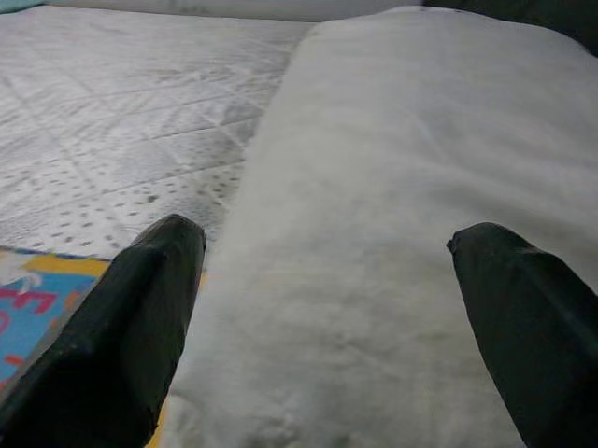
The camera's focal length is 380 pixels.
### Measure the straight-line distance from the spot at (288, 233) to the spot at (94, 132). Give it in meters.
Just about 0.458 m.

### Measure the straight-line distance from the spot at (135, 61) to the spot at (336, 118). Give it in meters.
Just about 0.745 m.

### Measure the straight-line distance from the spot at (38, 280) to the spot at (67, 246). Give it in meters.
Just about 0.042 m.

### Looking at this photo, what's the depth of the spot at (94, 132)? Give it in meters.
I'd say 0.513 m.

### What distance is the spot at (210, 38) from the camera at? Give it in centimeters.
Maybe 99.5 cm.

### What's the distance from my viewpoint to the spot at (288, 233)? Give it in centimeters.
Maybe 16.8 cm.

